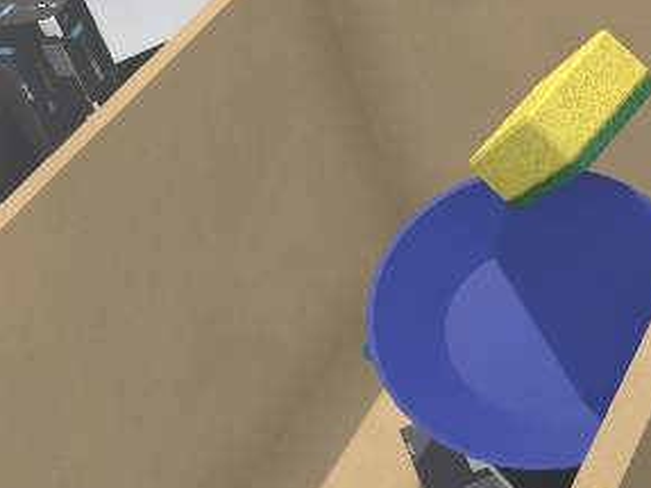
nearest to cam (the sponge at 563,123|the point at 330,455) ... The sponge at 563,123.
depth separation the point at 595,305 to the point at 447,171 ... 148 mm.
farther from viewpoint the point at 531,219 vs the point at 350,368 ... The point at 350,368.
the plate at 520,314 camera distance ... 600 mm.
camera range to the point at 506,391 ... 580 mm.
the point at 438,416 depth (from camera) ... 565 mm.
